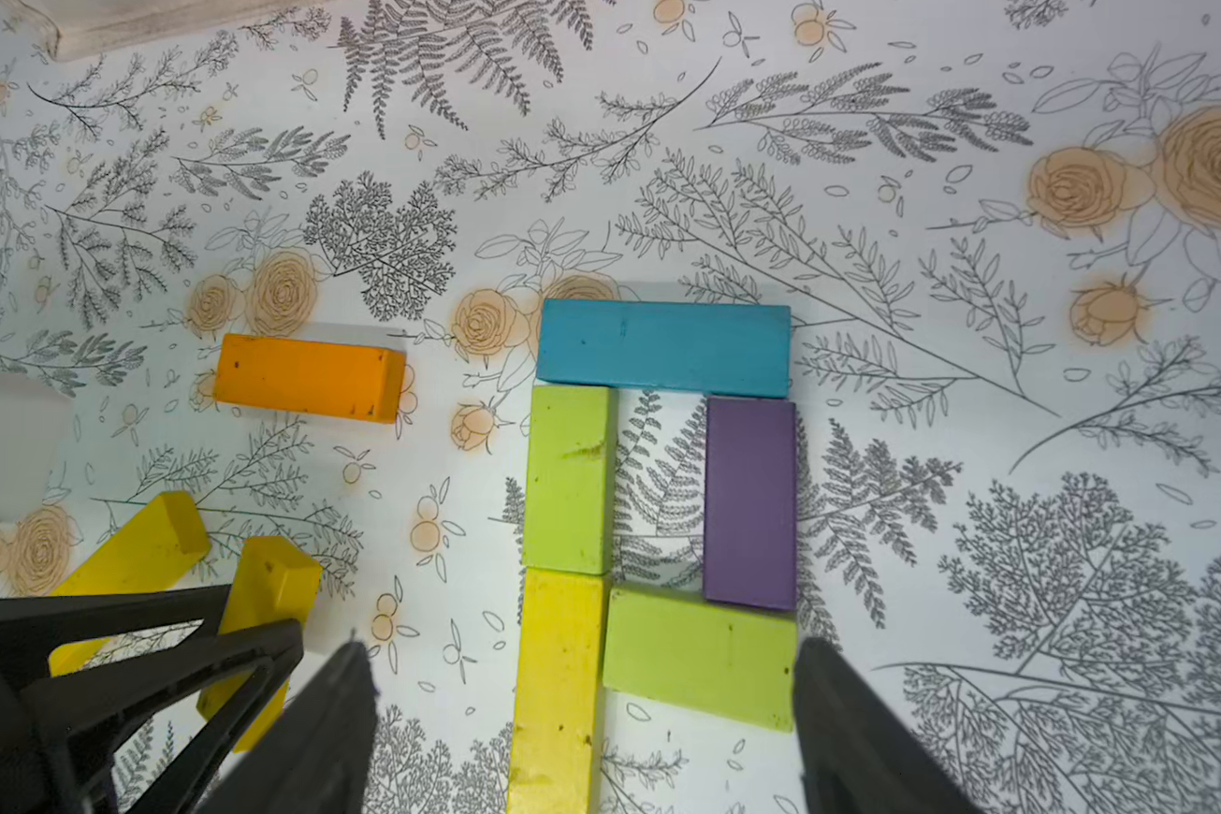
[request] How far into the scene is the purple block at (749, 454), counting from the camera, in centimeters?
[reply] It's roughly 20.6 cm from the lens.
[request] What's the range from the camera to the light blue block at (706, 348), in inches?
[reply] The camera is 8.5 in from the light blue block at (706, 348).
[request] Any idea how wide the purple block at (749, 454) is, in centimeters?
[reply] I'd estimate 2.8 cm.
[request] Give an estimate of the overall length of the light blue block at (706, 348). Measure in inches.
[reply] Somewhere around 3.5 in.
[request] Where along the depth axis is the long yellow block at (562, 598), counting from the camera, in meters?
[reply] 0.216 m.
